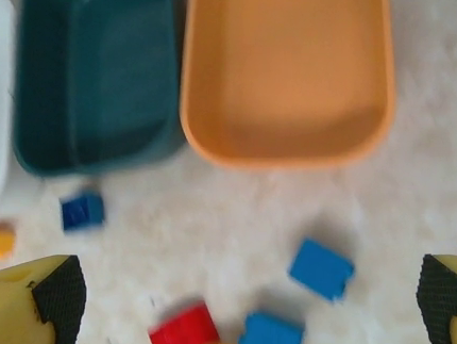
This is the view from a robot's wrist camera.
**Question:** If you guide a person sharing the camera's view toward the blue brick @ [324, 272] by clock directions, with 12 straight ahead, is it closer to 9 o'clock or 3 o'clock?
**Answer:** 3 o'clock

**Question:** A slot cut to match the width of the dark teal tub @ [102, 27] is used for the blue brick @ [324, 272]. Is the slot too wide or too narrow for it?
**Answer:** too wide

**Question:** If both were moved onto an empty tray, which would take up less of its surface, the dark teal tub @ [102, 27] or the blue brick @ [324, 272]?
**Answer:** the blue brick

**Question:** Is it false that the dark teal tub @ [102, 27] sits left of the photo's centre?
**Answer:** no

